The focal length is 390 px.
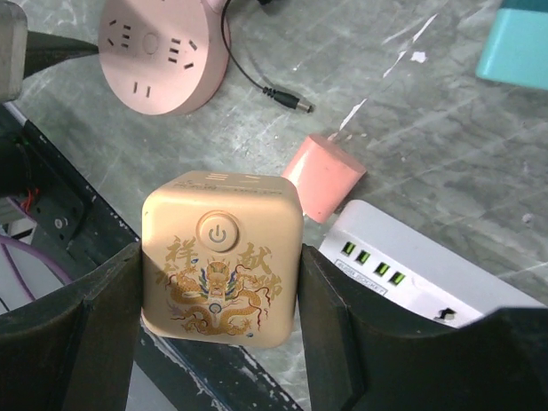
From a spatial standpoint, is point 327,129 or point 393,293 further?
point 327,129

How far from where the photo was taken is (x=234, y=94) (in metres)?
0.283

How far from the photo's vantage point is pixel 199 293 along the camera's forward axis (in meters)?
0.134

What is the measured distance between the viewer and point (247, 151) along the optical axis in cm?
29.0

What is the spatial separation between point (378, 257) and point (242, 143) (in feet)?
0.428

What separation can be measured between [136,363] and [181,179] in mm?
318

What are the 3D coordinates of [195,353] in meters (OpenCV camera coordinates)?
(-0.074, 0.139, 0.357)

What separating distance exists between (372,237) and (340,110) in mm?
87

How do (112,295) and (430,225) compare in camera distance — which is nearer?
(112,295)

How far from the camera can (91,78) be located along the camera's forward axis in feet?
1.090

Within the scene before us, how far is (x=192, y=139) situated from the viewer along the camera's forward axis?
306 mm

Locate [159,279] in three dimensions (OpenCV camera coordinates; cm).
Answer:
(-4.1, 2.6, 13.3)

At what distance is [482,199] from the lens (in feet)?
0.783

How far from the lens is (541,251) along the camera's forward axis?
9.21 inches

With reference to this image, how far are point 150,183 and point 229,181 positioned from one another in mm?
209

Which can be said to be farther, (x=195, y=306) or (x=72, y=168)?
(x=72, y=168)

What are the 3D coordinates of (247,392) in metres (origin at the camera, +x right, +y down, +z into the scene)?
(-0.024, 0.168, 0.344)

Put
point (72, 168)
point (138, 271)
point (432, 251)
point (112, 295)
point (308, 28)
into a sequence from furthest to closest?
point (72, 168), point (308, 28), point (432, 251), point (138, 271), point (112, 295)

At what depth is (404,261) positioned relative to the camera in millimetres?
221

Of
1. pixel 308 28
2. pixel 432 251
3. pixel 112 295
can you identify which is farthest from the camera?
pixel 308 28

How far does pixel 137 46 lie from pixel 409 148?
201 mm

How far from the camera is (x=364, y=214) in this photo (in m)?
0.239

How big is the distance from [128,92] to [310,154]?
15.0 cm
